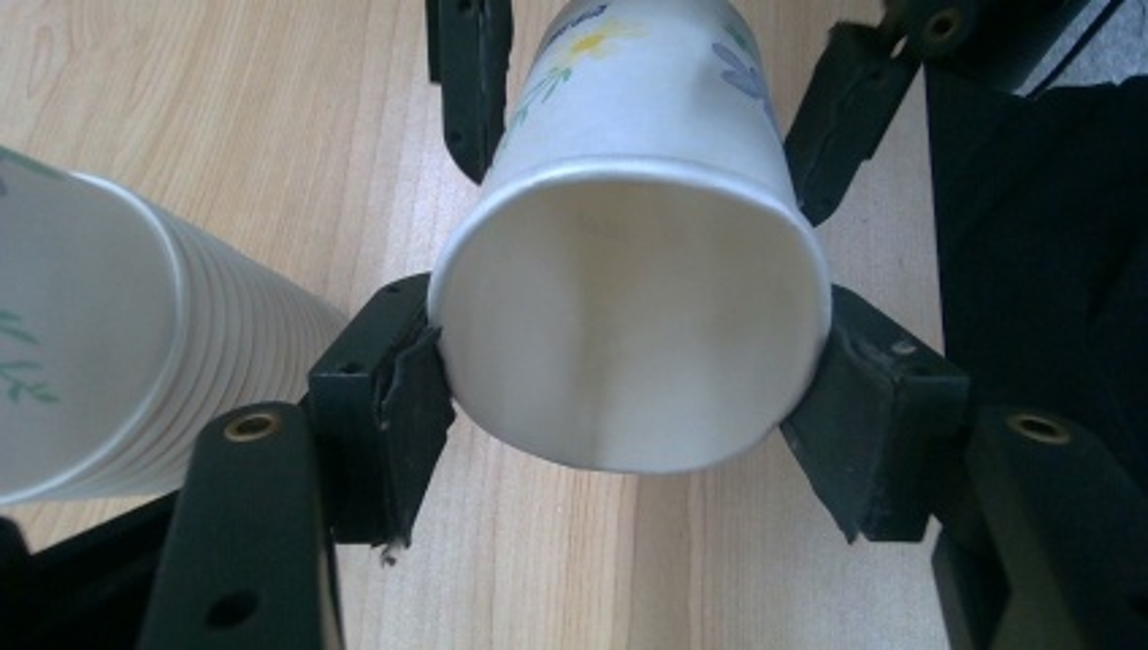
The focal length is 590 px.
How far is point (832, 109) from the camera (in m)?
0.115
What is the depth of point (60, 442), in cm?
10.9
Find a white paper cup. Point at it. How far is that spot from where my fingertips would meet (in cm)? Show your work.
Where the fingertips would meet: at (626, 335), depth ≈ 11.2 cm
White paper cup: at (632, 277), depth ≈ 8.3 cm
Ahead = object depth - fingertip depth = 8.3 - 11.2 = -2.9 cm
Right of the fingertips ≈ -0.2 cm
Down from the fingertips ≈ -0.9 cm
Straight-line distance = sqrt(ahead^2 + right^2 + down^2) = sqrt((-2.9)^2 + (-0.2)^2 + (-0.9)^2) = 3.0 cm
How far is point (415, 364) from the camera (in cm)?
8.4
